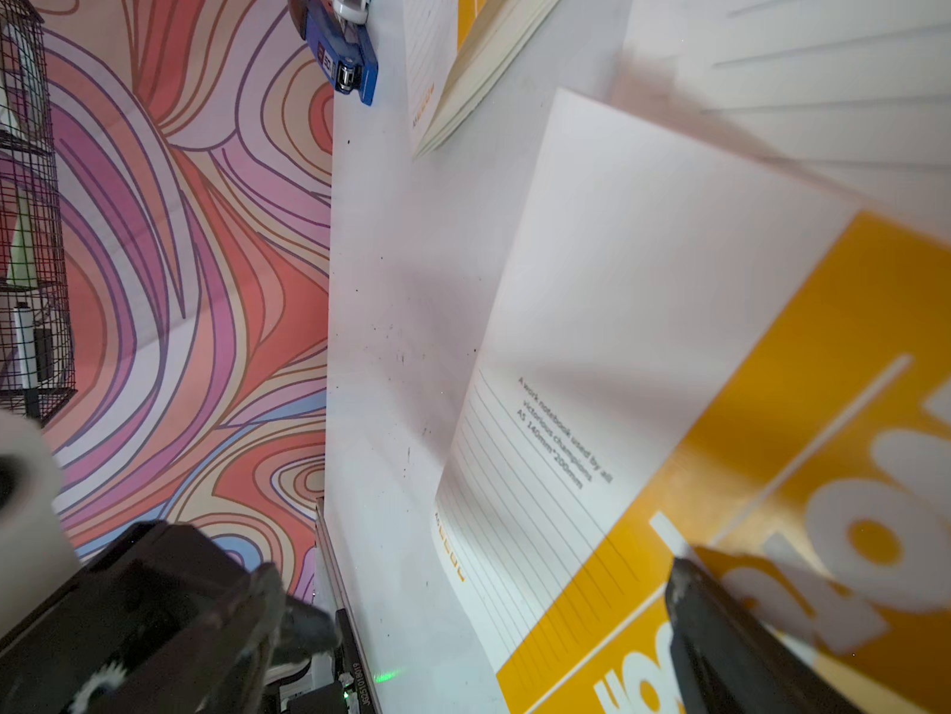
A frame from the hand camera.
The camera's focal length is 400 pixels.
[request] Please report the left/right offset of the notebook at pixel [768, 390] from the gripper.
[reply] 6.0 centimeters right
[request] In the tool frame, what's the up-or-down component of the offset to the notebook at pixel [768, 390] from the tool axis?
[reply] 4.4 centimeters up
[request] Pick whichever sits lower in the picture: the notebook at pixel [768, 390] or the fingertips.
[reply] the fingertips
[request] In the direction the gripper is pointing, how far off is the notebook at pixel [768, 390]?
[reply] around 1.0 centimeters
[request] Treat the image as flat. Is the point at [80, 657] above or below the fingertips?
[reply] below
